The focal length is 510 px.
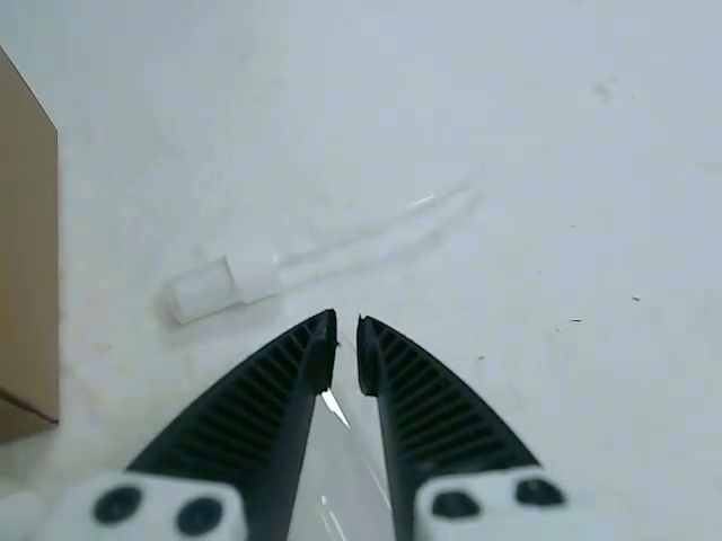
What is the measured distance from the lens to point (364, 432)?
17.0cm

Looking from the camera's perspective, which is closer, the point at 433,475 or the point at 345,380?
the point at 433,475

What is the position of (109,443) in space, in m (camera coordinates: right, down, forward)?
(-0.087, 0.057, 0.170)

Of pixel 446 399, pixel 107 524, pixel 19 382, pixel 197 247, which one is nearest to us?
pixel 107 524

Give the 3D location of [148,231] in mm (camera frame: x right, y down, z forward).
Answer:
(-96, -17, 219)

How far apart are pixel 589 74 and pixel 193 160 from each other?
209 mm

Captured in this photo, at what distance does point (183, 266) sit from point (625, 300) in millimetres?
176

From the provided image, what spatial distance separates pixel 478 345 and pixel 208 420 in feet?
0.38

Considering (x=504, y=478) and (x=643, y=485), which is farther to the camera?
(x=643, y=485)

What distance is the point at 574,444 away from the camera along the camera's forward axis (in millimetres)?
168

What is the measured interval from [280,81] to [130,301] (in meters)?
0.14

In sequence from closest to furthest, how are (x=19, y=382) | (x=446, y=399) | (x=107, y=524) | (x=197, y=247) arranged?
(x=107, y=524), (x=446, y=399), (x=19, y=382), (x=197, y=247)

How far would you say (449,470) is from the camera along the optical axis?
8.3cm

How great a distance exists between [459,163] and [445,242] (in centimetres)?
4.7

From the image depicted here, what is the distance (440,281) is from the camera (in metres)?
0.20

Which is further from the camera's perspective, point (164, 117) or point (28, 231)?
point (164, 117)

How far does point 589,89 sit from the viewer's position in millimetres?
266

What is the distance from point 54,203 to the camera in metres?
0.22

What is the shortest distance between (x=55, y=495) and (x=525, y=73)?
27.7 cm

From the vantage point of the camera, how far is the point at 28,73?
0.28 m

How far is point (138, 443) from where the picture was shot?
16.9cm

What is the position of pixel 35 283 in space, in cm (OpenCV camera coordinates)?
(-12.1, 0.5, 18.3)

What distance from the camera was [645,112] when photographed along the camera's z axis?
0.26m
